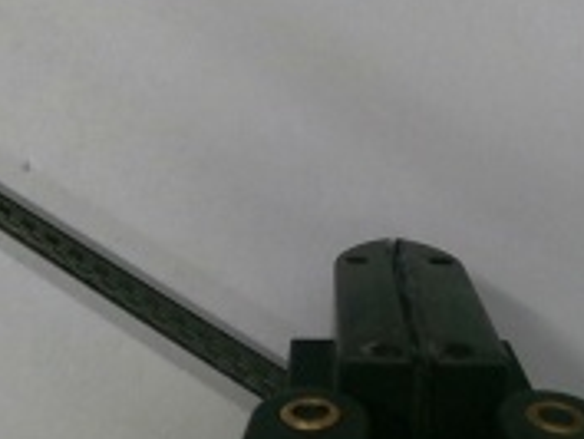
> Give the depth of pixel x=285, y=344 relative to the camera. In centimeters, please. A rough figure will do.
Roughly 11 cm from the viewpoint.
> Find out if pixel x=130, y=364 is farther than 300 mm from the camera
No.
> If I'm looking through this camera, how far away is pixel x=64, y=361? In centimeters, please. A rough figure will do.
It's roughly 11 cm from the lens.
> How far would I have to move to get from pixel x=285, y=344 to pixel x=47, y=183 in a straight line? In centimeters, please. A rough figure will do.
About 5 cm.
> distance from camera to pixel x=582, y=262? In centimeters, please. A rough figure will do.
11 cm or so.
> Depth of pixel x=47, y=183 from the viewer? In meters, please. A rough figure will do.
Roughly 0.12 m from the viewpoint.
